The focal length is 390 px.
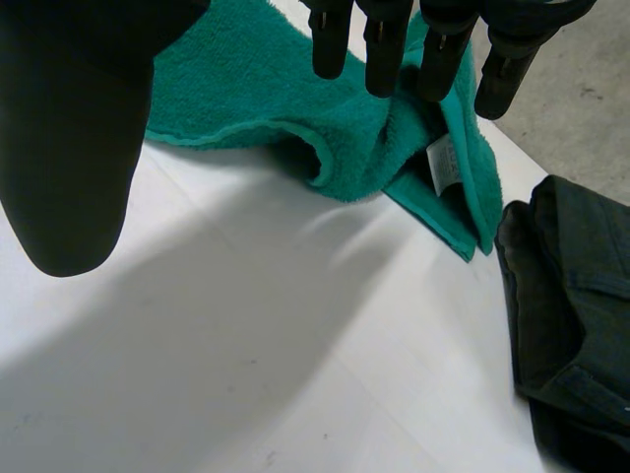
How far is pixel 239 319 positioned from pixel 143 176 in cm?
8.1

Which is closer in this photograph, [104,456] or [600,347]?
[104,456]

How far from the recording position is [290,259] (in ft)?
0.647

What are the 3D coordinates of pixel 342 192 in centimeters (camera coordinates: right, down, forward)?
(1.9, -2.5, 24.0)

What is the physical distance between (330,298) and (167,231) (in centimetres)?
8.4

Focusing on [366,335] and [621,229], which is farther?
[621,229]

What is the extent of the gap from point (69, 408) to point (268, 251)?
0.101 metres

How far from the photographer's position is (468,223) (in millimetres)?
308

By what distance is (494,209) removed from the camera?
306 mm

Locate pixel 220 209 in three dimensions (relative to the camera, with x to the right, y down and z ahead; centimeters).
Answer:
(-4.5, -1.2, 19.2)

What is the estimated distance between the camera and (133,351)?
0.456 ft

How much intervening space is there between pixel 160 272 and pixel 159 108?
0.094 m

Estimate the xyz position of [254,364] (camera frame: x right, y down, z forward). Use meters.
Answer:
(-0.023, 0.053, 0.157)

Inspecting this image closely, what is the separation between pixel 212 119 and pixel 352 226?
0.333 feet

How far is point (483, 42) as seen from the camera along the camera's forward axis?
1.828ft

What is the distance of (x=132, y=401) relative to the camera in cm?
13.1

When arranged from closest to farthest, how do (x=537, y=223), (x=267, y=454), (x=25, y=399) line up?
(x=25, y=399) < (x=267, y=454) < (x=537, y=223)

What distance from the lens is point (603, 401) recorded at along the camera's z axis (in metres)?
0.179

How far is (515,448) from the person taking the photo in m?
0.196

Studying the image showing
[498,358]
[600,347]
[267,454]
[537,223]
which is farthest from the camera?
[537,223]

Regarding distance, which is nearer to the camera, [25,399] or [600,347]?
[25,399]

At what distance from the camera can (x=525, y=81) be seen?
0.551 meters

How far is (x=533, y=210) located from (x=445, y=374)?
0.549 ft
